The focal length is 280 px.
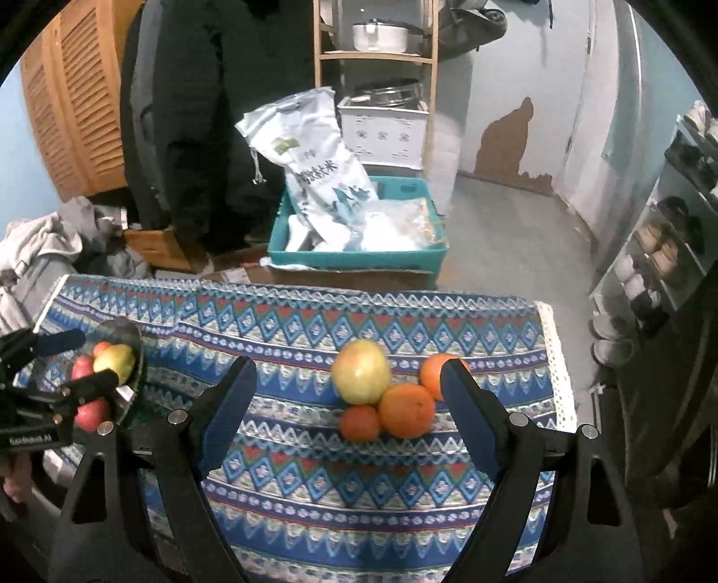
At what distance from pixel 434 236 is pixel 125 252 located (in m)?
1.119

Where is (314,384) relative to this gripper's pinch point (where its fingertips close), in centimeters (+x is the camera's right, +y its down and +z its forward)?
(-4.5, 8.9, 22.3)

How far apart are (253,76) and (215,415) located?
636mm

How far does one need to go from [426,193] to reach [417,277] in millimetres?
225

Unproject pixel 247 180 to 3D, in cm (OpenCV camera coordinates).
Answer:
(-24.1, -26.6, 60.5)

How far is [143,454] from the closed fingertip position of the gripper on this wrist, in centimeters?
9.8

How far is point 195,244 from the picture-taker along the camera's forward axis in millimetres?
921

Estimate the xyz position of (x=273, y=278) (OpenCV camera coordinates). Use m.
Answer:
(-0.160, -0.025, 0.587)

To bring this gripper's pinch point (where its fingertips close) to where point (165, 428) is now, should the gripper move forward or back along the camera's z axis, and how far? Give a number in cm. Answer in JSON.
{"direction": "back", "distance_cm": 6.6}

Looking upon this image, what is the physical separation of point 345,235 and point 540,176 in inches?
59.88

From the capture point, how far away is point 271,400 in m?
0.335

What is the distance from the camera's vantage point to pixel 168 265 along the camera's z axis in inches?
37.07

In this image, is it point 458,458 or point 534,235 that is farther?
point 534,235

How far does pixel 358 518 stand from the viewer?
23.0 cm

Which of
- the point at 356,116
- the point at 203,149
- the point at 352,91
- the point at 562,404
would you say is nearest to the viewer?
the point at 562,404

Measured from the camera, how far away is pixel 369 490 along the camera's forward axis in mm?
258

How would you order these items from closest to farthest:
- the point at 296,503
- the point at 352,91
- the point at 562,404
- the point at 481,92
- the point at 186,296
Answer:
the point at 296,503
the point at 562,404
the point at 186,296
the point at 352,91
the point at 481,92

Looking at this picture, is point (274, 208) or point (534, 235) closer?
point (274, 208)

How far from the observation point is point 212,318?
0.397m

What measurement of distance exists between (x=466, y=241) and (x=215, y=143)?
994mm

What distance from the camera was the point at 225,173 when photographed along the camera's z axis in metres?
0.601

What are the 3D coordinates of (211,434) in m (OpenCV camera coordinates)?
(-0.042, 0.044, 0.069)

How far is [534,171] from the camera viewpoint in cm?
129.5

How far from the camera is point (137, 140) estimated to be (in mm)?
455

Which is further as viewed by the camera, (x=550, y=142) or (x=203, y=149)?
(x=550, y=142)

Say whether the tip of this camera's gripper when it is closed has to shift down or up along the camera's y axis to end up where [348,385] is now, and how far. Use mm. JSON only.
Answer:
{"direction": "down", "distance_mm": 71}

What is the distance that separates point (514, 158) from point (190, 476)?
70.64 inches
